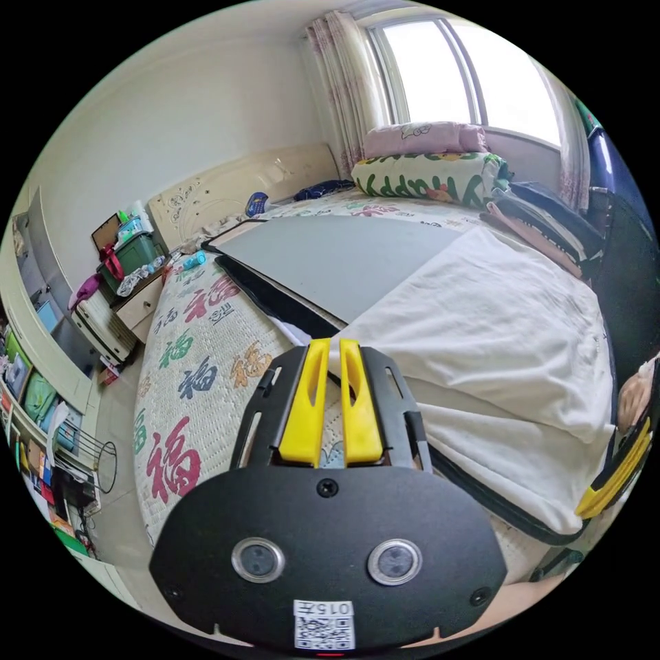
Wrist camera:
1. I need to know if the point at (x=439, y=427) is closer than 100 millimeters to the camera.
no
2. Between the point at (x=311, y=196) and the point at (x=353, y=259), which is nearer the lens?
the point at (x=353, y=259)
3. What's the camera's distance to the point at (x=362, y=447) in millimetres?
about 63 millimeters
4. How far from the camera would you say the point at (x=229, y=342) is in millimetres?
about 350 millimeters
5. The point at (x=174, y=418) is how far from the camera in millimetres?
about 248 millimeters
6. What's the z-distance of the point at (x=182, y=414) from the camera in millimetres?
about 251 millimeters
